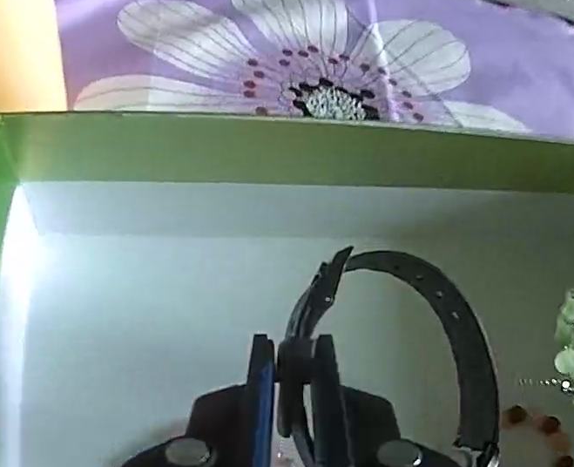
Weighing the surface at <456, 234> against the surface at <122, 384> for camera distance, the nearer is the surface at <122, 384>.
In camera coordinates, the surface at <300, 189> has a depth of 200 mm.
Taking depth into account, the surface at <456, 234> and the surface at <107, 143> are 159 mm apart.
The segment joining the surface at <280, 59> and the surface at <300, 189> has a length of 128 mm.
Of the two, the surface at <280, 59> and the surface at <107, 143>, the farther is the surface at <280, 59>.
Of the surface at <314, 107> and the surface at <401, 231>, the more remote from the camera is the surface at <314, 107>.
